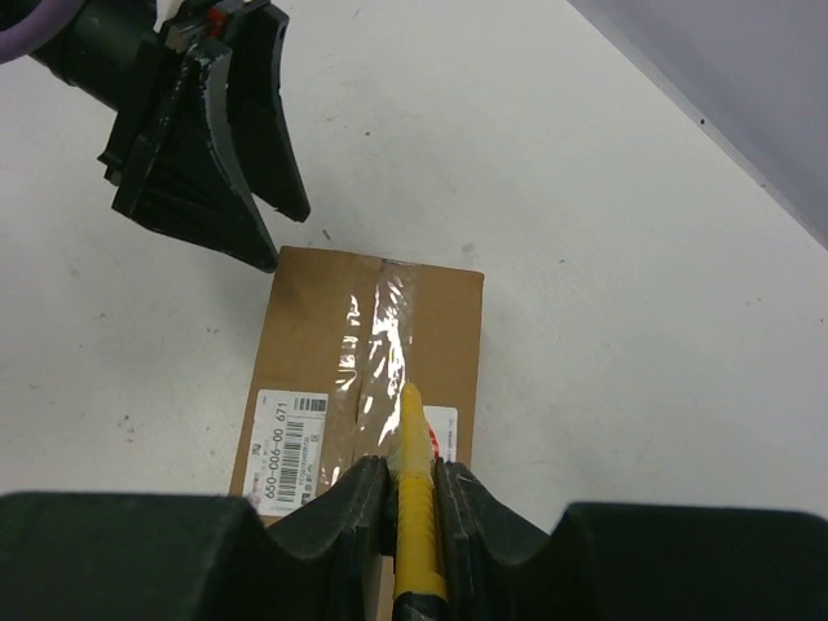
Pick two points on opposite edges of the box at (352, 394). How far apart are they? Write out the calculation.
Physical span ≈ 14.3 cm
Opposite edges: (253, 379), (474, 413)
Apparent span = √((474 - 253)² + (413 - 379)²) = 224 px
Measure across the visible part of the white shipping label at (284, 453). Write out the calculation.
Physical span ≈ 4.3 cm
Opposite edges: (250, 448), (318, 458)
Apparent span = √((318 - 250)² + (458 - 448)²) = 69 px
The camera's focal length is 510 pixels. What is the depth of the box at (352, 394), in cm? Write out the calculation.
Distance = focal length × physical span / apparent span = 510 × 14.3 / 224 = 32.6 cm
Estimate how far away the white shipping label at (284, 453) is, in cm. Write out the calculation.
Distance = focal length × physical span / apparent span = 510 × 4.3 / 69 = 31.8 cm
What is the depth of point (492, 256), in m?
0.446
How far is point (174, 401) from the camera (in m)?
0.419
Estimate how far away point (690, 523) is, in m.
0.038
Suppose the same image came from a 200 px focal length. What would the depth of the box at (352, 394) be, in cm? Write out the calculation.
Distance = focal length × physical span / apparent span = 200 × 14.3 / 224 = 12.8 cm
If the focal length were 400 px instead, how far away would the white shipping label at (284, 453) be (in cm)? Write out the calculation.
Distance = focal length × physical span / apparent span = 400 × 4.3 / 69 = 24.9 cm
